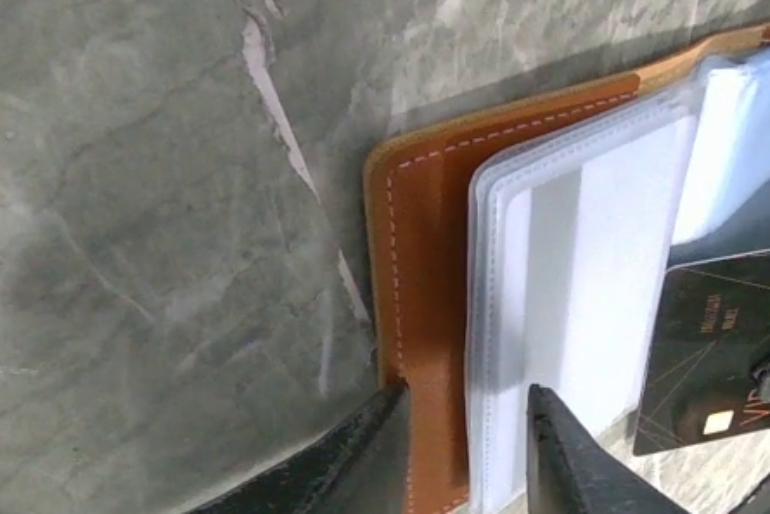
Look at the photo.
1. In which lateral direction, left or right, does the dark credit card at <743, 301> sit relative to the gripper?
right
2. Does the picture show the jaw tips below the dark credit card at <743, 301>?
yes
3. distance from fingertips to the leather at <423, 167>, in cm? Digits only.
5.0
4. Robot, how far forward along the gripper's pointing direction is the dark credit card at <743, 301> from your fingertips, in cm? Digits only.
4.8
